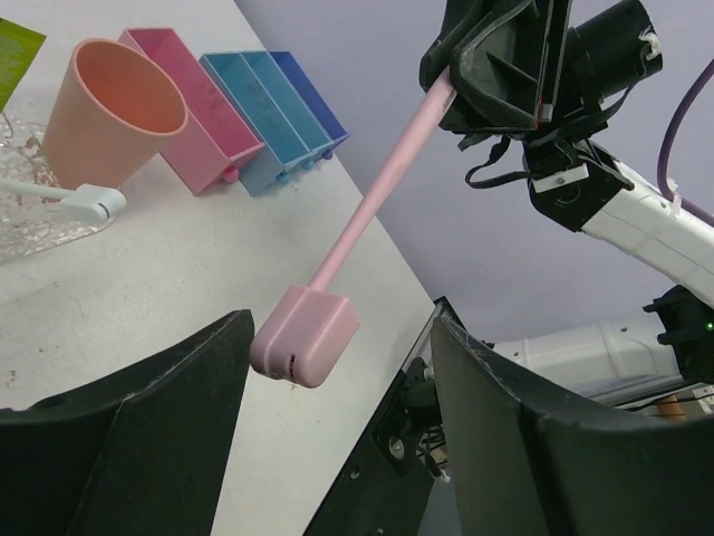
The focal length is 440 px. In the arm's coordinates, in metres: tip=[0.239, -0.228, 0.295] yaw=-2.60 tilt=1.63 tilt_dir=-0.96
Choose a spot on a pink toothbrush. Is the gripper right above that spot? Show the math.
Pink toothbrush: at (304, 337)
Going straight down, the gripper lands at: (42, 495)
Error right in the image ≈ -0.018 m (as if seen from straight overhead; perspective puts the point's pixel right of the landing spot)
Error up in the image ≈ -0.017 m (as if seen from straight overhead; perspective puts the point's pixel above the landing spot)
Image right, in the arm's axes = (cos(yaw), sin(yaw)) = (cos(-2.60), sin(-2.60)) = (-0.857, -0.516)
Image up, in the arm's axes = (-sin(yaw), cos(yaw)) = (0.516, -0.857)
Move = error right × image right + error up × image up = -0.018 × (-0.857, -0.516) + (-0.017) × (0.516, -0.857) = (0.007, 0.024) m
New position = tip + move = (0.239, -0.228) + (0.007, 0.024) = (0.246, -0.204) m
Distance to move = √(0.007² + 0.024²) = 0.025 m
Lined up (within 0.02 m)? 0.025 ≥ 0.02, so no
